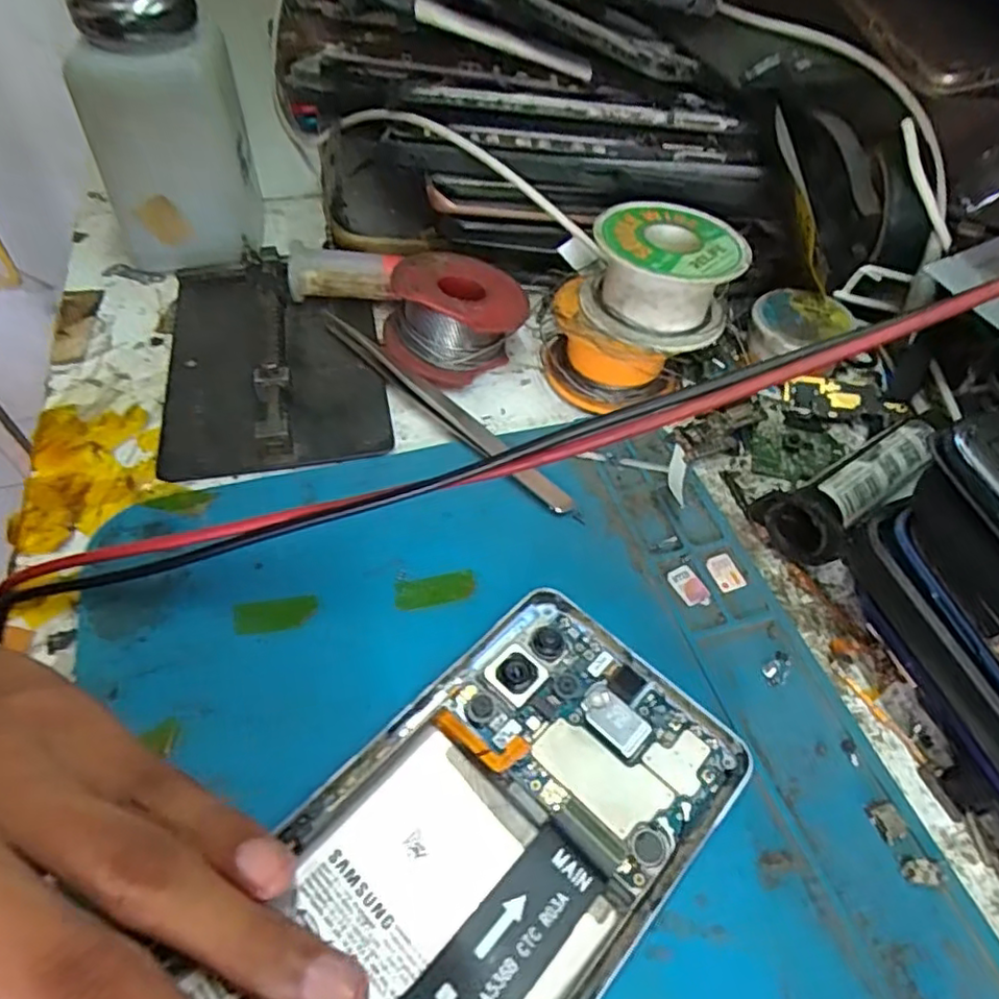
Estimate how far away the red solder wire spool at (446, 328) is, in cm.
25.7
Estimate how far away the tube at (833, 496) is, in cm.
21.8
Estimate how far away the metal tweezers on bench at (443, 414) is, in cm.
24.7
